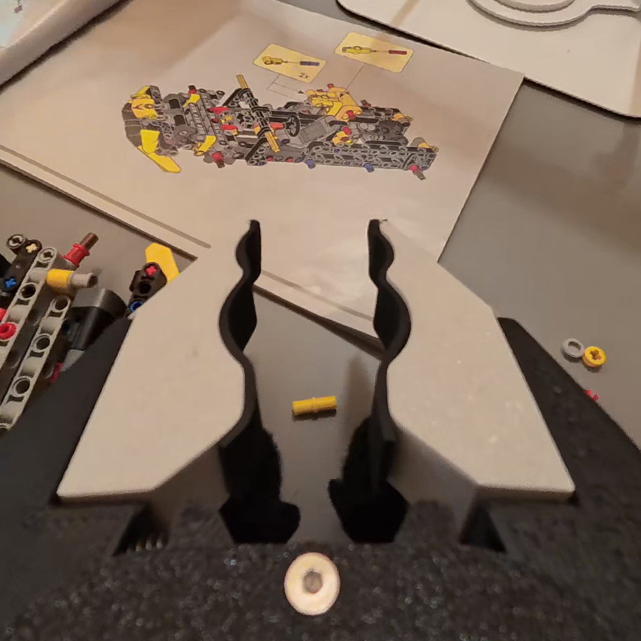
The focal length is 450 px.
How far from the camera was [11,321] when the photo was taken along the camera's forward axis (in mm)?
164

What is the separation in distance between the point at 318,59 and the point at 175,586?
27.8 centimetres

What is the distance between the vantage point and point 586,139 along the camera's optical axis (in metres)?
0.232

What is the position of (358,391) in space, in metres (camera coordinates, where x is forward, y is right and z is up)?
(0.178, 0.014, -0.026)

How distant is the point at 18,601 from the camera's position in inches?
2.19

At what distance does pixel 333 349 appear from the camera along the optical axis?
18.5 cm

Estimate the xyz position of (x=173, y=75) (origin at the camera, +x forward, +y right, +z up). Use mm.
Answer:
(248, -86, 144)

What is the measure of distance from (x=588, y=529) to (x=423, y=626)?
1.05 inches

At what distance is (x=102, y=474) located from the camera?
0.067 metres

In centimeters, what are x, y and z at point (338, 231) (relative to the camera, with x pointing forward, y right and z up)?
(20.6, 0.8, 4.3)

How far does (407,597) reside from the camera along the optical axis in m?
0.052

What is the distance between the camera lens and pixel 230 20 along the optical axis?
0.885 ft

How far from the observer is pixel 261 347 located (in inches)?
7.30

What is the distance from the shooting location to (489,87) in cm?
24.6

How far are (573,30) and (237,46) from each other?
0.695 feet
